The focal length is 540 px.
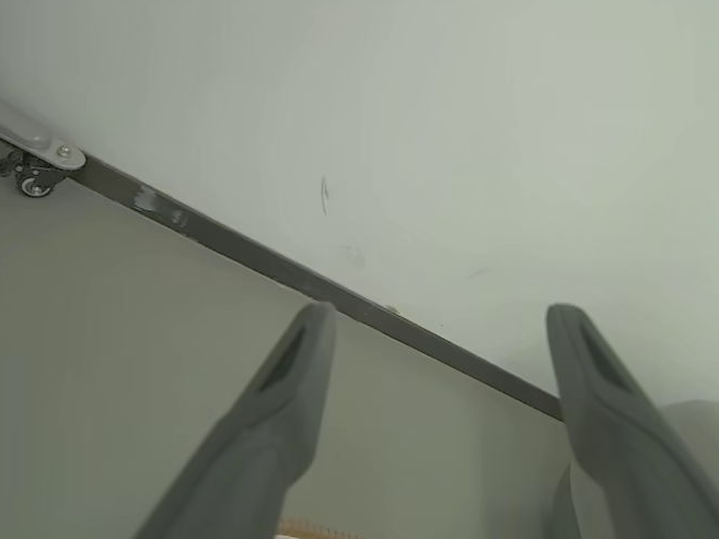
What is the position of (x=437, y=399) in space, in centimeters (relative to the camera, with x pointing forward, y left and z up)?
(84.6, -12.3, -20.7)

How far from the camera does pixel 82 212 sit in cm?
75.4

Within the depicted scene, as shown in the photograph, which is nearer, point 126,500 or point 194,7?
point 126,500

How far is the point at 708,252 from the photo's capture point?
71.7 cm

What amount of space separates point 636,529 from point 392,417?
2.413 feet

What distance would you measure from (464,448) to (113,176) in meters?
0.634

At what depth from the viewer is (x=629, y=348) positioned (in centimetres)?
85.5

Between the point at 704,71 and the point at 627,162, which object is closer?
the point at 704,71

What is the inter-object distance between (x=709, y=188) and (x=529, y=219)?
0.252m

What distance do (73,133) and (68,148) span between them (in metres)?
0.037

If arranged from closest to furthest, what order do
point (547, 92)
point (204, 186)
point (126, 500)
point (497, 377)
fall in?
point (126, 500)
point (547, 92)
point (204, 186)
point (497, 377)

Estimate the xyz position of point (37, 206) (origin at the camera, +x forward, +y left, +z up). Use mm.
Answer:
(726, 399, 81)

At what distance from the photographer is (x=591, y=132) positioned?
643mm

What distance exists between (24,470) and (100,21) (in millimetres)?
486

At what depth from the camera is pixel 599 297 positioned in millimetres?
799

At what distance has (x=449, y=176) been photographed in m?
0.713

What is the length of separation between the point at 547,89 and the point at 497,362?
0.486m

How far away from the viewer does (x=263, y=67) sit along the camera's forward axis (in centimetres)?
66.0

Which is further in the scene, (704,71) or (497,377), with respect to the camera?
(497,377)

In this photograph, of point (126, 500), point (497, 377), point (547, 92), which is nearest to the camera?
point (126, 500)

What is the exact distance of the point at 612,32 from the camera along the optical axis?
567 millimetres

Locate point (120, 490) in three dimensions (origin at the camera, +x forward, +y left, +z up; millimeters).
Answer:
(547, 223, -209)

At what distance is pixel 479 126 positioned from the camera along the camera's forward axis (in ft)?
2.178
